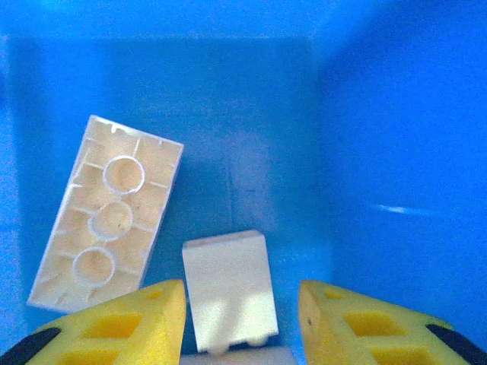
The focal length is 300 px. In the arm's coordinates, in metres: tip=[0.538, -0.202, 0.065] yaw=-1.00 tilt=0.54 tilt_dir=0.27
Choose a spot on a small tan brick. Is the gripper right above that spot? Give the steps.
Small tan brick: pixel (229, 292)
Going straight down, the gripper lands at: (232, 280)
Offset right in the picture ≈ -0.001 m
Offset up in the picture ≈ -0.004 m
Picture right, in the arm's axes = (cos(yaw), sin(yaw)) = (cos(-1.00), sin(-1.00)) = (0.540, -0.841)
Picture up, in the arm's axes = (-sin(yaw), cos(yaw)) = (0.841, 0.540)
Move = offset right · picture right + offset up · picture up = -0.001 · (0.540, -0.841) + (-0.004) · (0.841, 0.540) = (-0.004, -0.001) m
Target = tip + move = (0.538, -0.202) + (-0.004, -0.001) = (0.534, -0.203) m
Distance to move = √((-0.004)² + (-0.001)²) = 0.004 m
Lined up (within 0.02 m)? 0.004 < 0.02, so yes
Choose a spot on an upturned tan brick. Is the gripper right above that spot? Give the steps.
Upturned tan brick: pixel (107, 223)
Going straight down, the gripper lands at: (232, 280)
Offset right in the picture ≈ -0.044 m
Offset up in the picture ≈ 0.022 m
Picture right, in the arm's axes = (cos(yaw), sin(yaw)) = (cos(-1.00), sin(-1.00)) = (0.540, -0.841)
Picture up, in the arm's axes = (-sin(yaw), cos(yaw)) = (0.841, 0.540)
Move = offset right · picture right + offset up · picture up = -0.044 · (0.540, -0.841) + 0.022 · (0.841, 0.540) = (-0.005, 0.049) m
Target = tip + move = (0.538, -0.202) + (-0.005, 0.049) = (0.533, -0.153) m
Distance to move = √((-0.005)² + 0.049²) = 0.049 m
Lined up (within 0.02 m)? 0.049 ≥ 0.02, so no
